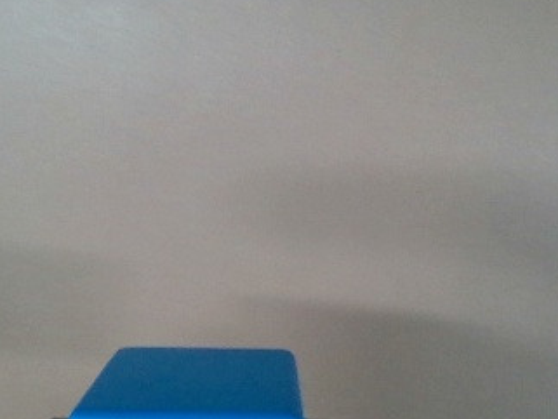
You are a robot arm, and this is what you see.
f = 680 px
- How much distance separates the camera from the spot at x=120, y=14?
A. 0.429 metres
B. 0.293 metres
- B
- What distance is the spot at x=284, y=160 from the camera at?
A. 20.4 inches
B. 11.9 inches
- B
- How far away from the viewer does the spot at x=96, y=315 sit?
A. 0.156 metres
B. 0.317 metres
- B
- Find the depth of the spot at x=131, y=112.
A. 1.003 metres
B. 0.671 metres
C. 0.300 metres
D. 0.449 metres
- C
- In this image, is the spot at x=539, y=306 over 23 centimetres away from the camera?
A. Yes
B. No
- A
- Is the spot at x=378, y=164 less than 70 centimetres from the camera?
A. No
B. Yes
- B
